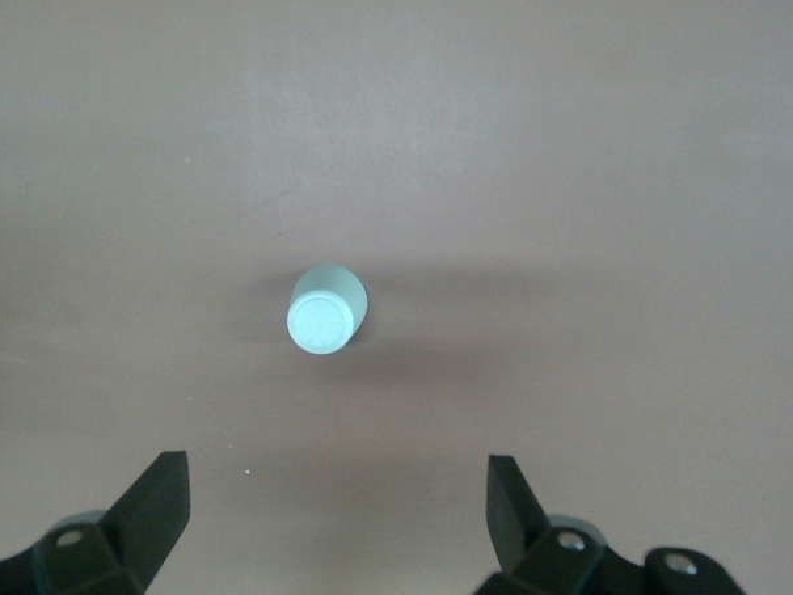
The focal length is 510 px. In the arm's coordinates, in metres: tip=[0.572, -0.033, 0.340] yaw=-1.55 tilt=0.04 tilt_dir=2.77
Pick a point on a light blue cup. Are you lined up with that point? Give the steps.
Light blue cup: pixel (328, 306)
Going straight down, the gripper lands at: (367, 292)
Gap right in the picture ≈ -0.031 m
Gap up in the picture ≈ 0.003 m
Picture right, in the arm's axes = (cos(yaw), sin(yaw)) = (cos(-1.55), sin(-1.55)) = (0.021, -1.000)
Picture up, in the arm's axes = (-sin(yaw), cos(yaw)) = (1.000, 0.021)
Move = gap right × picture right + gap up × picture up = -0.031 × (0.021, -1.000) + 0.003 × (1.000, 0.021) = (0.002, 0.031) m
New position = tip + move = (0.572, -0.033) + (0.002, 0.031) = (0.574, -0.002) m
Distance to move = √(0.002² + 0.031²) = 0.031 m
Lined up (within 0.02 m)? 0.031 ≥ 0.02, so no
